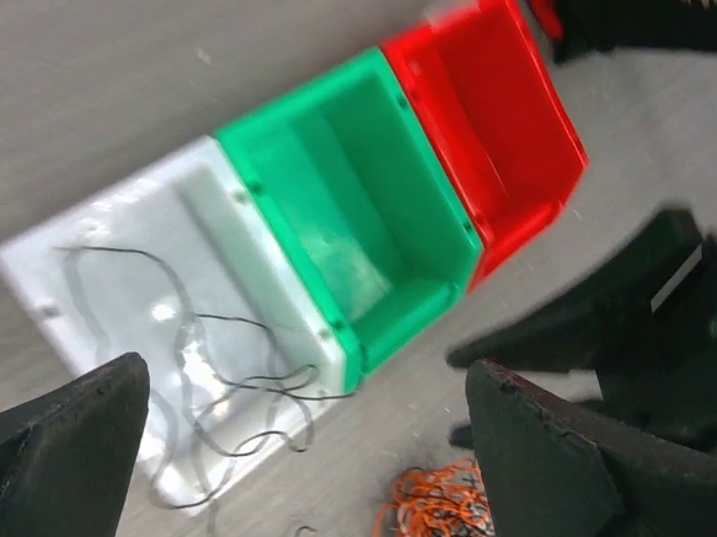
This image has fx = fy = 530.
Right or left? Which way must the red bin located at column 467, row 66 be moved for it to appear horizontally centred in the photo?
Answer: left
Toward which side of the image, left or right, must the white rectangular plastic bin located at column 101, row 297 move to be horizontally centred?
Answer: right
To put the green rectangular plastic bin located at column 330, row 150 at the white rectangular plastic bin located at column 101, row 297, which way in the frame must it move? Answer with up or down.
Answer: down
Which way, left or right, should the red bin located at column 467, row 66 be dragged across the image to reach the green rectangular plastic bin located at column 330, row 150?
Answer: left
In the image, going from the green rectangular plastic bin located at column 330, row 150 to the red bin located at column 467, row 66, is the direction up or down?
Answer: up
